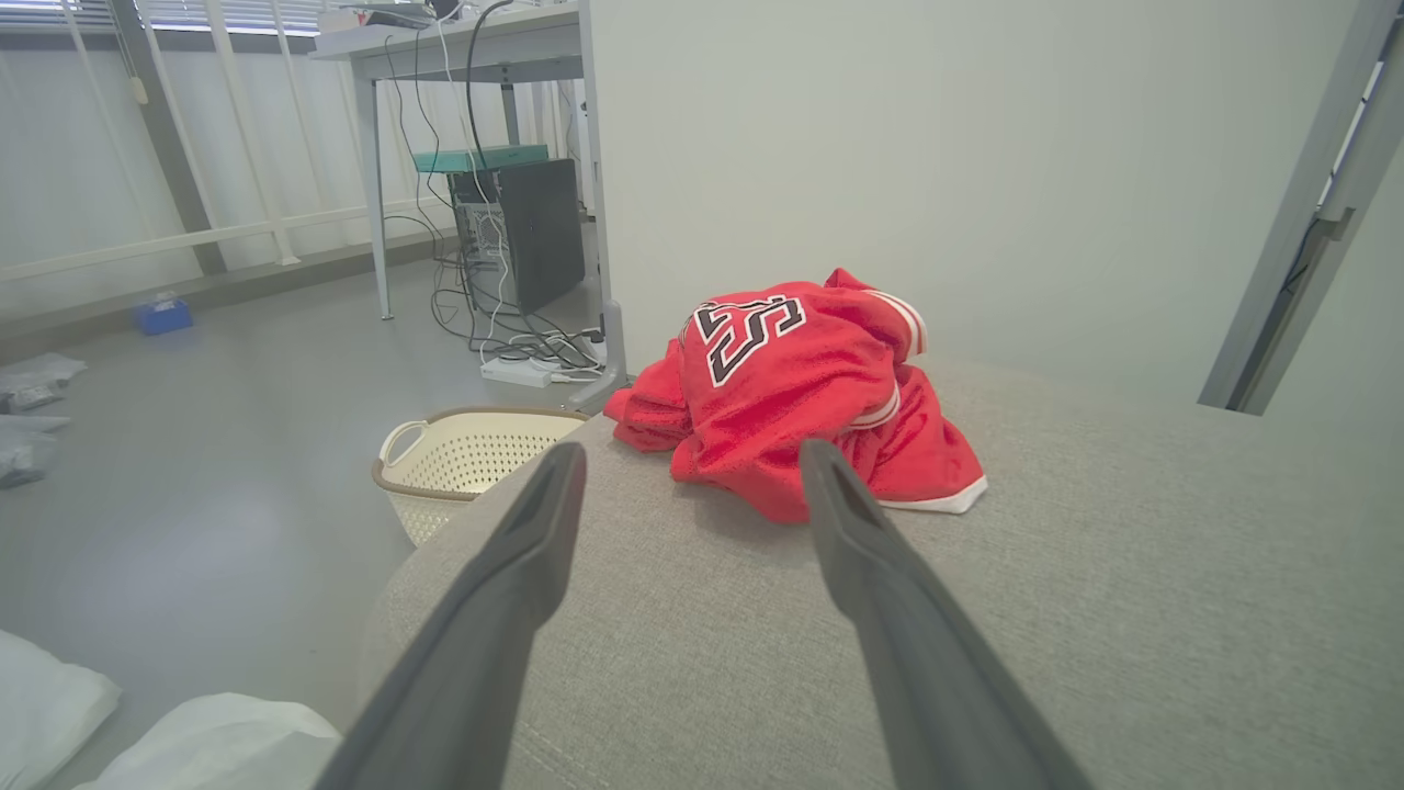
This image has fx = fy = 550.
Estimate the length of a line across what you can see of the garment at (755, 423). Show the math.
True size ≈ 19.7 cm
Endpoints: (643, 450), (929, 383)
Size in pixels = √((929 - 643)² + (450 - 383)²) = 294 px
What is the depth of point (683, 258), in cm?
98.0
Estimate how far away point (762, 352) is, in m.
0.285
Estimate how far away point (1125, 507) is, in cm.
29.4
